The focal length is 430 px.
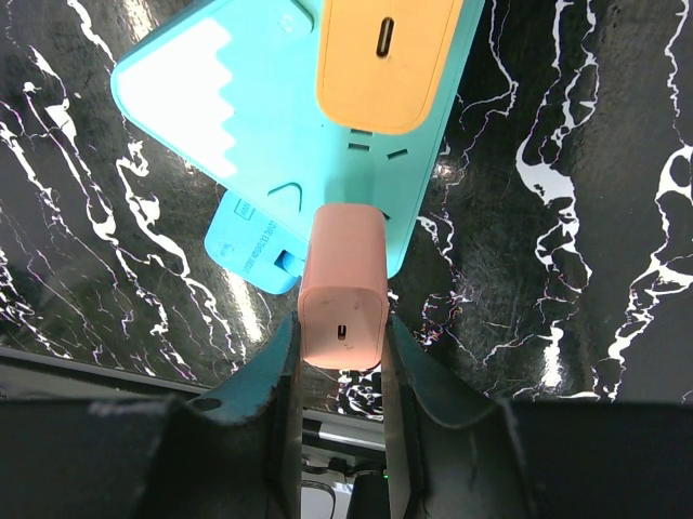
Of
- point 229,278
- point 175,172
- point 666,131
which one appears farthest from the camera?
point 229,278

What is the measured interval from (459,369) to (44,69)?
23.9 cm

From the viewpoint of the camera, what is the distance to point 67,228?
28.5 cm

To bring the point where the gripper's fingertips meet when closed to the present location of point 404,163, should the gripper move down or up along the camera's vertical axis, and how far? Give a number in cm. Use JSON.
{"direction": "up", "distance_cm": 5.6}

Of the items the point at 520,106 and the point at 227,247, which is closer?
the point at 520,106

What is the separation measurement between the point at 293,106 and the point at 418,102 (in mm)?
59

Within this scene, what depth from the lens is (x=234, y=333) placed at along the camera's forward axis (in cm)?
31.9

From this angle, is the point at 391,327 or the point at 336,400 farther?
the point at 336,400

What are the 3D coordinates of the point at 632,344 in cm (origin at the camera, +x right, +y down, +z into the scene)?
(15.3, 4.4, 22.8)

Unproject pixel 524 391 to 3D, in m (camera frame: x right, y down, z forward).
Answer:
(0.115, 0.085, 0.279)

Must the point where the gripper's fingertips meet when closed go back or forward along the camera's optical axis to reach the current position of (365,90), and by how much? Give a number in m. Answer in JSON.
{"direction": "back", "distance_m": 0.054}

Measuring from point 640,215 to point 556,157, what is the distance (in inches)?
1.84

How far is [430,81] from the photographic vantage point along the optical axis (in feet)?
0.304

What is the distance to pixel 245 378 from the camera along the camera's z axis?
89 millimetres

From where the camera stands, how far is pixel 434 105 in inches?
5.53

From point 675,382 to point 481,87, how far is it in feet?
0.676

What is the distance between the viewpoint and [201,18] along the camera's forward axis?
12.4 centimetres

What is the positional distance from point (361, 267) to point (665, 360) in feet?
0.671

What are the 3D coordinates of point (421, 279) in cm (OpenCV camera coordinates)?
(3.9, 0.9, 23.6)

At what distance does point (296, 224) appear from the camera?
178mm

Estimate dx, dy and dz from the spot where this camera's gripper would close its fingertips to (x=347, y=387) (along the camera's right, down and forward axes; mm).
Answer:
(-1, 77, 181)

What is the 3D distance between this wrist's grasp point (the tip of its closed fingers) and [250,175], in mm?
66

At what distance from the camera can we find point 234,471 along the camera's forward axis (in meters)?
0.063

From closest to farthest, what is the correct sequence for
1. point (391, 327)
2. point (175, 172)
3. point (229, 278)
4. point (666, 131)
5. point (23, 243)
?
point (391, 327)
point (666, 131)
point (175, 172)
point (229, 278)
point (23, 243)

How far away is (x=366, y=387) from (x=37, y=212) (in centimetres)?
26.1

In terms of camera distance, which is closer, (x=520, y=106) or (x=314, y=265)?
(x=314, y=265)

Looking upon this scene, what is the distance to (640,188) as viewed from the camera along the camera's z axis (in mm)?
172
